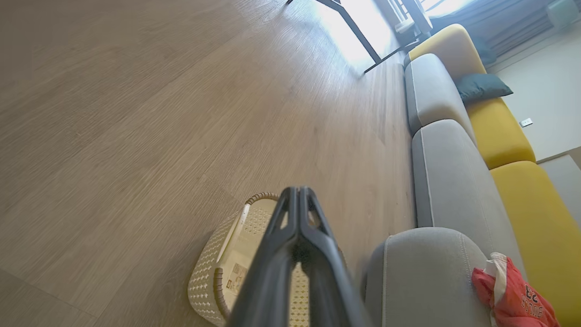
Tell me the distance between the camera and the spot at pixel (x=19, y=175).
15.2 in
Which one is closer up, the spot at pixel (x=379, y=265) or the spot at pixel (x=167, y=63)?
the spot at pixel (x=167, y=63)
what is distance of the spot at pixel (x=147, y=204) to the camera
19.4 in
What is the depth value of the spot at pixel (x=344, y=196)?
37.6 in
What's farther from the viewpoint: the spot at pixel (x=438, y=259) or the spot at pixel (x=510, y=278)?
the spot at pixel (x=438, y=259)
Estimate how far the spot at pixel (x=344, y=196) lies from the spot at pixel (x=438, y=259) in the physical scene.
14.8 in
